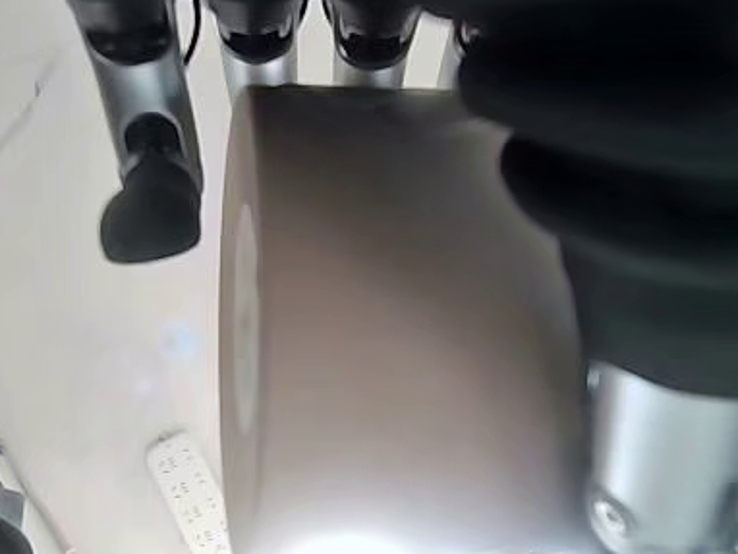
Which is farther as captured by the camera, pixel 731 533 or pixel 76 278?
pixel 76 278

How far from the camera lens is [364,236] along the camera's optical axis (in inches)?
3.62

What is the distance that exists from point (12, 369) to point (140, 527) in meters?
0.271

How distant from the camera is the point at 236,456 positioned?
10.7cm

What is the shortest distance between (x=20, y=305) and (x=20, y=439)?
0.565ft

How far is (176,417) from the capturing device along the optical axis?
0.831 metres

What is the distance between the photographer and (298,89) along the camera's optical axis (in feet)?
0.343

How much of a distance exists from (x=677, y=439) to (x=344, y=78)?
10.1cm

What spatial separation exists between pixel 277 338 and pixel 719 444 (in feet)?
0.187

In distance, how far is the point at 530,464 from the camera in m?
0.086

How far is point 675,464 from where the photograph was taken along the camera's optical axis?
72mm

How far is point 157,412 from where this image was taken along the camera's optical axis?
2.696ft

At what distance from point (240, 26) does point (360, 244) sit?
0.206 ft

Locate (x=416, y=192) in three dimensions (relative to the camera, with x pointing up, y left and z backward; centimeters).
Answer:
(1.3, -0.7, -9.6)

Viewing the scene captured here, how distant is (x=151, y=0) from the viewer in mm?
101

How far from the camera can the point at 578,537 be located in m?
0.088

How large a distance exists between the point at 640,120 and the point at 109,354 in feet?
2.798

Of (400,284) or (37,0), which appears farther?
(37,0)

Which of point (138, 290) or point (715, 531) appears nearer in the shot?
point (715, 531)

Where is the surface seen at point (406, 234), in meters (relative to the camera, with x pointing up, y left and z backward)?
(0.007, -0.006, -0.093)

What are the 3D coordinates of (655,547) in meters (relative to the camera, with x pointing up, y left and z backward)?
(-0.036, -0.038, -0.080)

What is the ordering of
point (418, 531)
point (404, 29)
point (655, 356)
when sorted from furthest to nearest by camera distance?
point (404, 29) > point (418, 531) > point (655, 356)

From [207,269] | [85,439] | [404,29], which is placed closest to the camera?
[404,29]
